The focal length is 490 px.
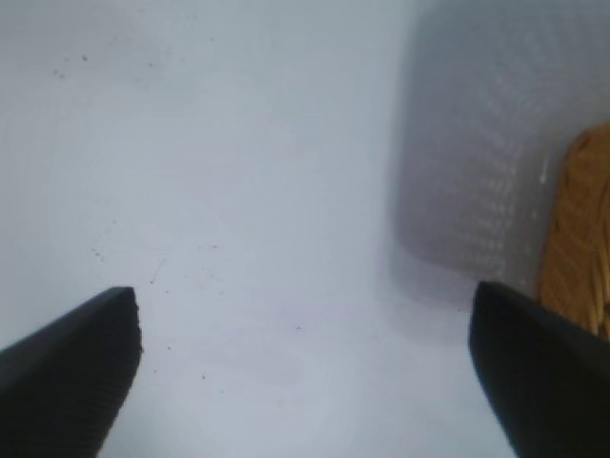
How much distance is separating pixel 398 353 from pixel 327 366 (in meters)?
0.045

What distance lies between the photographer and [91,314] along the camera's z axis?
0.102m

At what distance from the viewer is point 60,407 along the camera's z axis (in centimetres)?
8.9

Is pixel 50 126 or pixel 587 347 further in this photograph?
pixel 50 126

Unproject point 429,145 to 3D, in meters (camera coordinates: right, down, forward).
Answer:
(0.064, -0.038, 0.267)

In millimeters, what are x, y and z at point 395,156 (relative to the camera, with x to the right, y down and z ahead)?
(46, -33, 267)

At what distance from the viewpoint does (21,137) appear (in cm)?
24.7

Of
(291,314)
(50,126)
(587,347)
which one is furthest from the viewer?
(291,314)

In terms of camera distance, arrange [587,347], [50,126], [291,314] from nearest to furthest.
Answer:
[587,347]
[50,126]
[291,314]

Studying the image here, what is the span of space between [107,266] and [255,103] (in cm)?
12.1

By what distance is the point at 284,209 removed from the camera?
270 millimetres

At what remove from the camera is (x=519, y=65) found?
0.259 metres

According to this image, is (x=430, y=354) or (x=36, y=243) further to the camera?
(x=430, y=354)

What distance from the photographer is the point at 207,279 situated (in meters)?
0.278

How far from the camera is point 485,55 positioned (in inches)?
10.07

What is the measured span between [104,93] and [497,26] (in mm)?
200

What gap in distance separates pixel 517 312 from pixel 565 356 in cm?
1.7

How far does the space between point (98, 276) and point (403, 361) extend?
186 mm

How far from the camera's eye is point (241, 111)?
0.830ft

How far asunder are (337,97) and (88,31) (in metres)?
0.124

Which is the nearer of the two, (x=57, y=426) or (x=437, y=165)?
(x=57, y=426)

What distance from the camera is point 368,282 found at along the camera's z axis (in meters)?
0.288

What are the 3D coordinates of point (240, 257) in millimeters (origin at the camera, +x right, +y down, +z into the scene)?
(-39, 23, 276)
